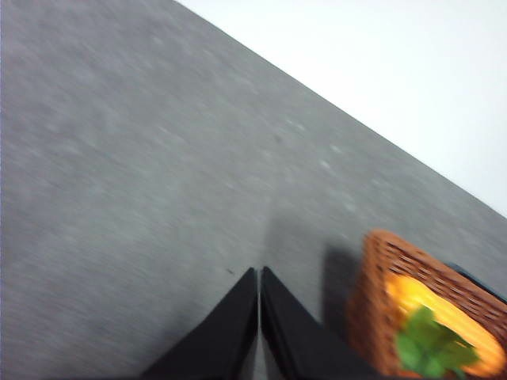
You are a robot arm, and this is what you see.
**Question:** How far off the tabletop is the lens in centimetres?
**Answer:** 20.5 centimeters.

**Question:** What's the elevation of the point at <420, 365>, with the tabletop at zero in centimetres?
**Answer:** 4.8 centimeters.

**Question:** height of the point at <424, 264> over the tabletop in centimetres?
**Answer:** 6.1 centimeters.

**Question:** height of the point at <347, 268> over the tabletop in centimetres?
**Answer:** 0.0 centimeters.

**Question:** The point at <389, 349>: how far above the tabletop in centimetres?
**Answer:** 6.7 centimeters.

